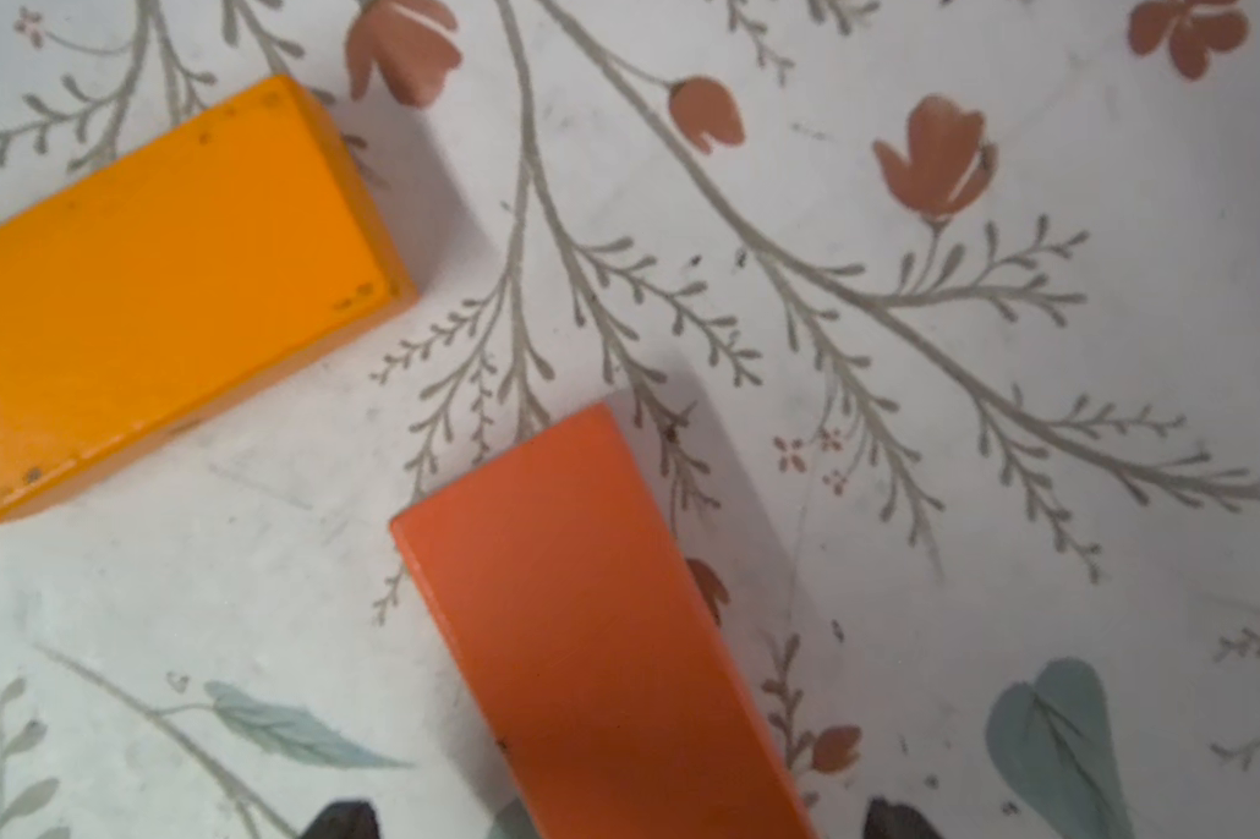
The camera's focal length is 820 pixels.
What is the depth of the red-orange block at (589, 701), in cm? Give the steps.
Real size ≈ 2.9 cm
Edges: (500, 746), (720, 637)
Size in the image = √((720 - 500)² + (746 - 637)²) = 246 px
Depth = focal length × real size / size in the image = 820 × 2.9 / 246 = 9.7 cm
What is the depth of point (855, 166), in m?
0.113
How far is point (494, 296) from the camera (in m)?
0.112
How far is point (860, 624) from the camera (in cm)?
11.4
